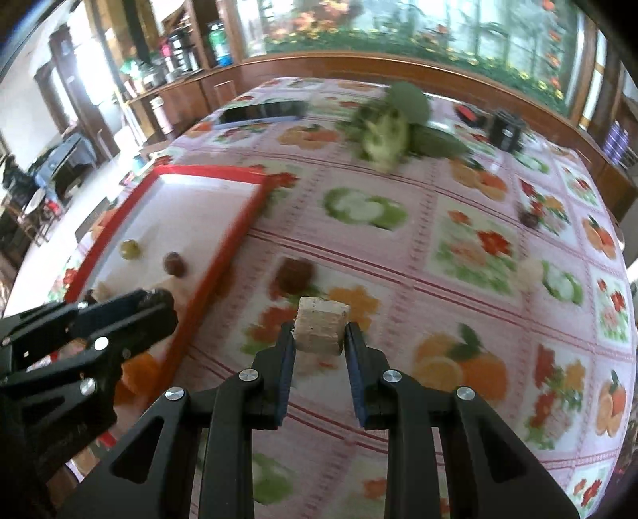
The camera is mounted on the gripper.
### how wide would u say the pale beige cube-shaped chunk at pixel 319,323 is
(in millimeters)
The pale beige cube-shaped chunk at pixel 319,323: about 23 mm.

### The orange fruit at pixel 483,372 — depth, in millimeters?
I'd estimate 141 mm.

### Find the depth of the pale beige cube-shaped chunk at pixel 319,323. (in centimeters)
11.1 cm from the camera.

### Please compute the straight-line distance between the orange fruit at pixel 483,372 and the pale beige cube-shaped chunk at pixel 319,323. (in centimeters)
My estimate is 13.9 cm.

